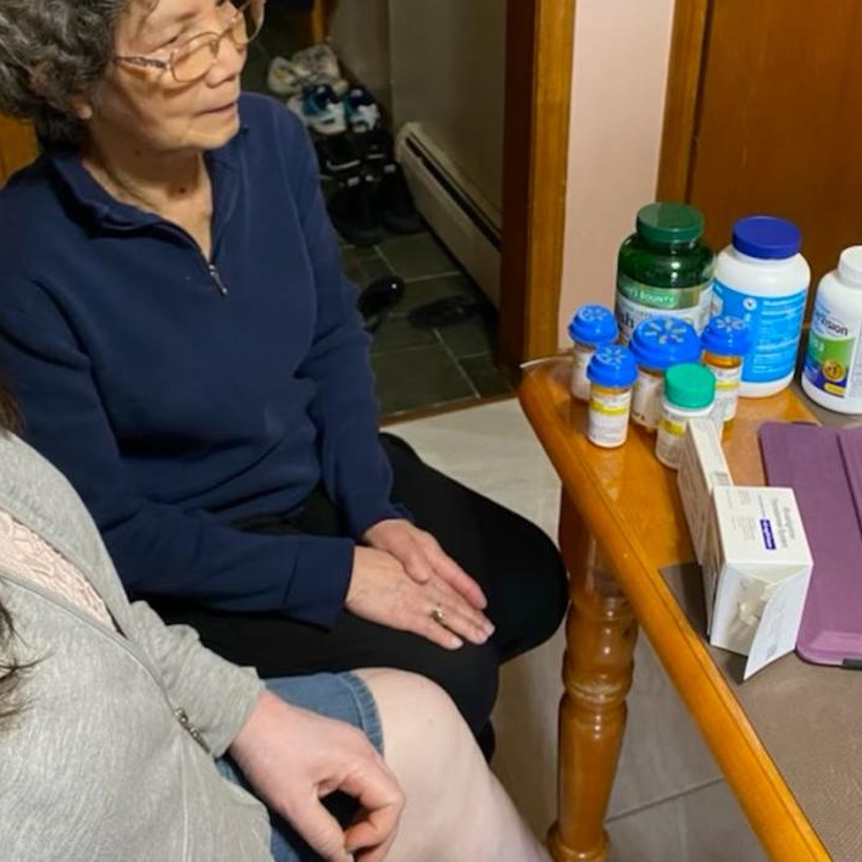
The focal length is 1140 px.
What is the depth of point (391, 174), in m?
2.98
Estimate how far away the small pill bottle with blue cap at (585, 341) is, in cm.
101.3
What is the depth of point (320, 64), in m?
3.63
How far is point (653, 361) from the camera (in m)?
0.97
